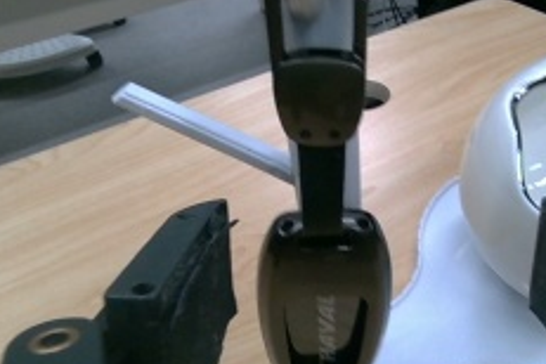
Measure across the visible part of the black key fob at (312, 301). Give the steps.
Physical size ≈ 3.9 cm
Opposite edges: (258, 301), (388, 301)
Apparent size = 388 - 258 = 130 px
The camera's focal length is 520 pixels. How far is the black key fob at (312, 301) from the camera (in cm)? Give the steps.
Depth = focal length × physical size / apparent size = 520 × 3.9 / 130 = 15.6 cm
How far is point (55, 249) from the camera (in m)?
0.322
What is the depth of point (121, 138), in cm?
40.8
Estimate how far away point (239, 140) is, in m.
0.141
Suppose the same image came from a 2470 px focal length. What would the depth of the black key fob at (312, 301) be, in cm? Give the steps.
Depth = focal length × physical size / apparent size = 2470 × 3.9 / 130 = 74.1 cm
